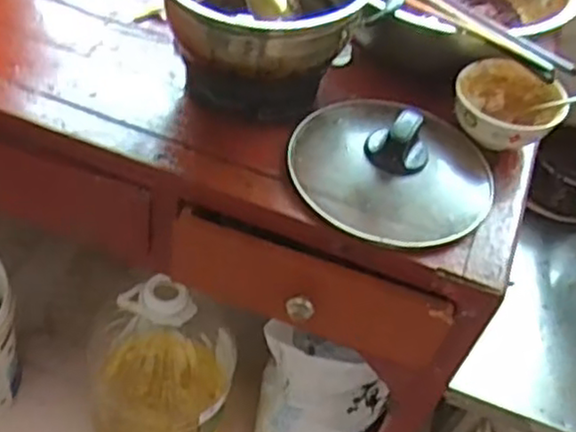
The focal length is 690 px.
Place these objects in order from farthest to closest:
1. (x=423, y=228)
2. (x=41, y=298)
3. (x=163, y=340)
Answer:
(x=41, y=298)
(x=163, y=340)
(x=423, y=228)

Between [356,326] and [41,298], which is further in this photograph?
[41,298]

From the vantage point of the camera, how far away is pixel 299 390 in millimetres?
1144

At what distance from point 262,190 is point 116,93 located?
24.5 cm

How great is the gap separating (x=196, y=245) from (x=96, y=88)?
24.6 cm

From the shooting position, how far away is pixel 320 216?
2.654 feet

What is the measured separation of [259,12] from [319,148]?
17.4 cm

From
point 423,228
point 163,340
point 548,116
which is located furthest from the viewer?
point 163,340

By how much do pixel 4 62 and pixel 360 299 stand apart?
54.9 centimetres

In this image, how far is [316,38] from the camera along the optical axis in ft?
2.62

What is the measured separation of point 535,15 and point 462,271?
48.5 centimetres

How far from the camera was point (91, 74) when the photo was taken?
91.6cm

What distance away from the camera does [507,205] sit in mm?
881

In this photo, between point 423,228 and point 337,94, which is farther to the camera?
point 337,94

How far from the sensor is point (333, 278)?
840 millimetres

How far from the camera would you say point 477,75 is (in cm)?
93.5

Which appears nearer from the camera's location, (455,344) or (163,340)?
(455,344)

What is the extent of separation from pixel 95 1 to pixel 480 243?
624 mm

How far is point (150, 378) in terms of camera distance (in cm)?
115.9

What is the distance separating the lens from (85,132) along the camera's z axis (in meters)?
0.85

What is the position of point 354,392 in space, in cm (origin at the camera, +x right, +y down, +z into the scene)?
(11.3, 30.4, 119.1)

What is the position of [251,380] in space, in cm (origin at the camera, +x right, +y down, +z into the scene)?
(-7.6, 33.9, 140.9)

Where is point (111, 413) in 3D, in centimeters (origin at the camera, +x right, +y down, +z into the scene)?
(-34.2, 38.4, 129.3)
